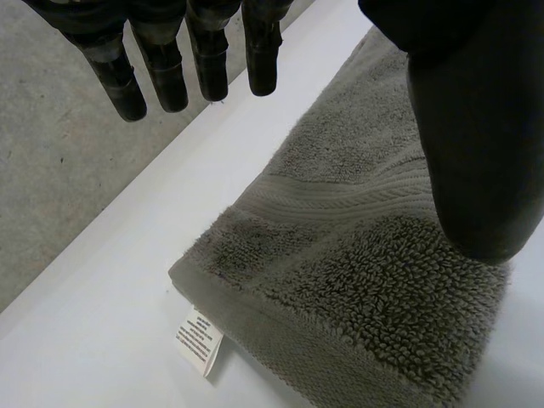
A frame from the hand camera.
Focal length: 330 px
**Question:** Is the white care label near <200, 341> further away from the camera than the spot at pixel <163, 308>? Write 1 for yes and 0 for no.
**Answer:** 0

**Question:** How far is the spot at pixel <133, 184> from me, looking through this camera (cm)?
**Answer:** 56.6 centimeters

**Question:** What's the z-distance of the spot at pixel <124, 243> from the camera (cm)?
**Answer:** 38.0 centimeters

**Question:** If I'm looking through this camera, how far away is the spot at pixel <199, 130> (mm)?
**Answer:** 547 millimeters

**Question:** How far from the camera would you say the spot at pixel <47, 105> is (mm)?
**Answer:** 507 millimeters

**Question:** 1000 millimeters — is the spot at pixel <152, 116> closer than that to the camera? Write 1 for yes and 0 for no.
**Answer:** 1

